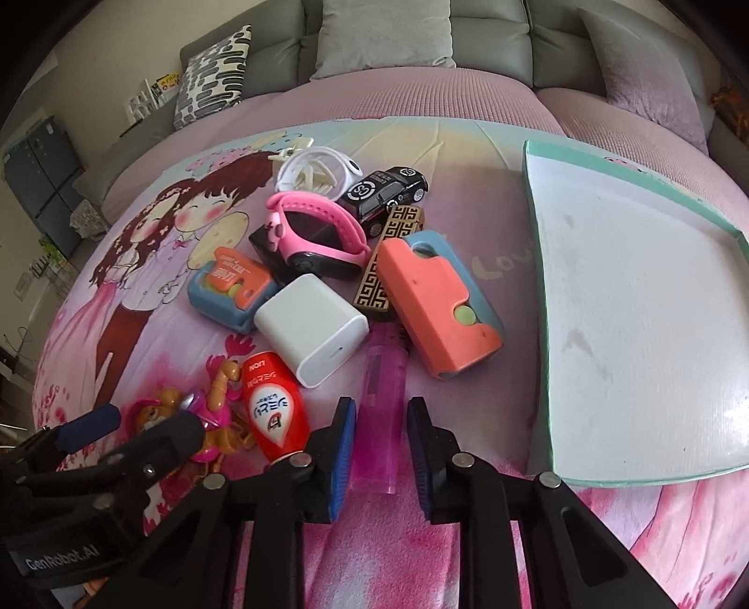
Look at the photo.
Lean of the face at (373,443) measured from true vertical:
87 deg
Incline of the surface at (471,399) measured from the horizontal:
0 deg
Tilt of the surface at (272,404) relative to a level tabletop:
13 deg
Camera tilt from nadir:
35 deg
